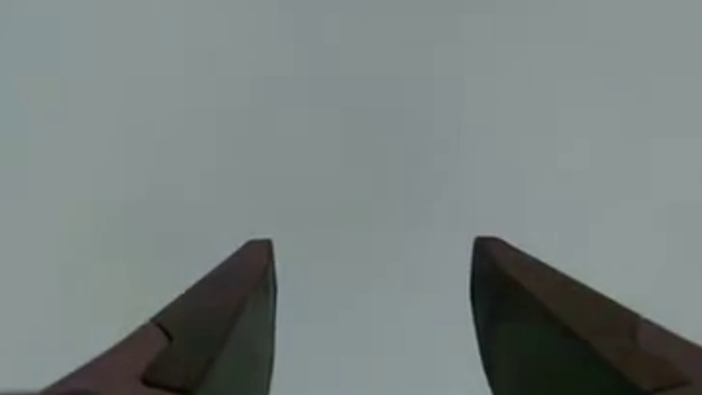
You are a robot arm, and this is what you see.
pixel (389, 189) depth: 282 millimetres.
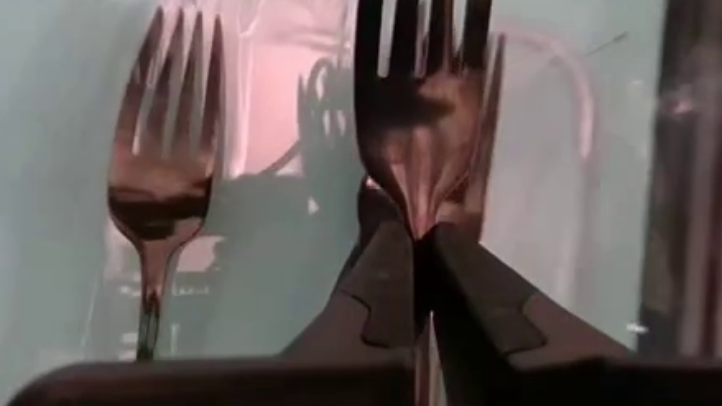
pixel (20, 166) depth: 148 millimetres.
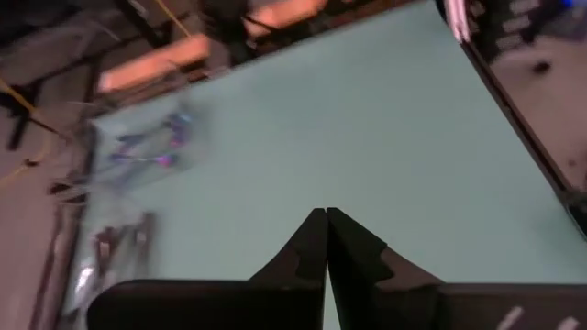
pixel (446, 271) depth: 340 millimetres.
